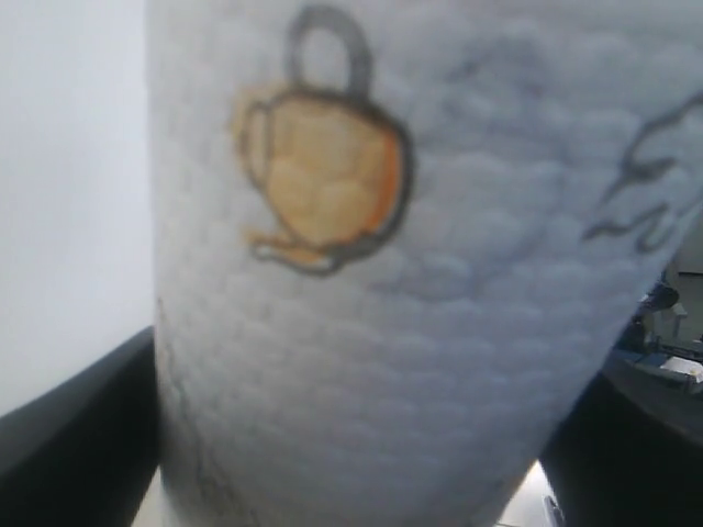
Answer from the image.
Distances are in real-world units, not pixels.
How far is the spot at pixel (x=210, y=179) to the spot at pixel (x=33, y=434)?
1.6 inches

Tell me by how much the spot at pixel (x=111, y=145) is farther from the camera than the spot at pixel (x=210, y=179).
18.4 inches

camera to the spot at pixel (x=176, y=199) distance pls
2.6 inches

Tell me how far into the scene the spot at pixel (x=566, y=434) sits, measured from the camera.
3.5 inches

